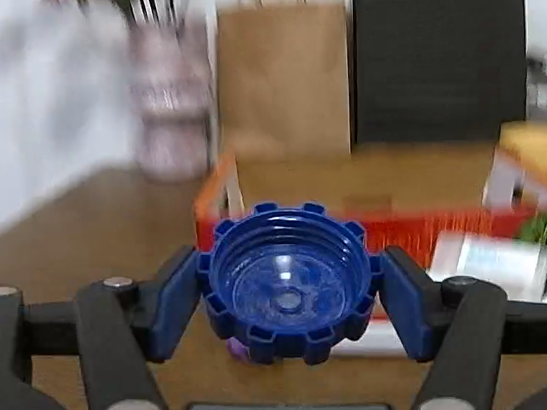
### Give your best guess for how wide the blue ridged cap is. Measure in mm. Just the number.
44

